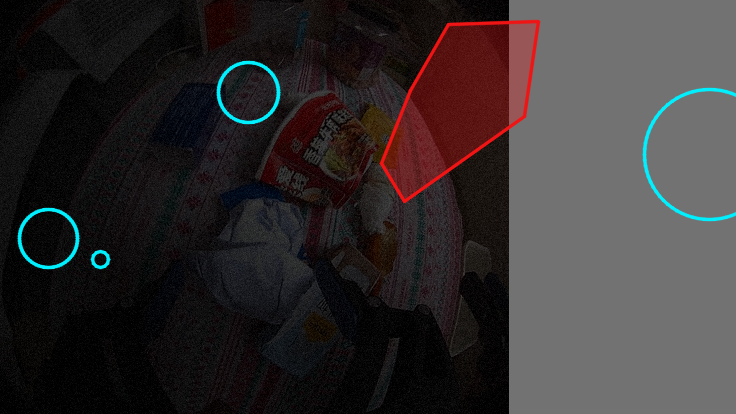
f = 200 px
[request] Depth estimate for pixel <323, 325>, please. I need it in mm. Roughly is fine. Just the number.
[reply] 134
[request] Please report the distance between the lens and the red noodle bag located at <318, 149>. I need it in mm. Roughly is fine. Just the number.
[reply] 156
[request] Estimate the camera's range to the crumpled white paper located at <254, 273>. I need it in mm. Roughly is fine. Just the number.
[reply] 98
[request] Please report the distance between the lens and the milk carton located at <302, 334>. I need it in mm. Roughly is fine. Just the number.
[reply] 132
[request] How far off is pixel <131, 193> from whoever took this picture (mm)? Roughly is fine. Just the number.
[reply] 197
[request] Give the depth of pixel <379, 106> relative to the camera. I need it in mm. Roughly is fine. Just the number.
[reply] 254
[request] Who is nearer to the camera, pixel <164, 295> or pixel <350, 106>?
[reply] pixel <164, 295>
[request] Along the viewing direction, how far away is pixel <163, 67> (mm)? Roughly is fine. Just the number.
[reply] 658
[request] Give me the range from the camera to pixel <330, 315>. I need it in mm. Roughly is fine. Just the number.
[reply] 137
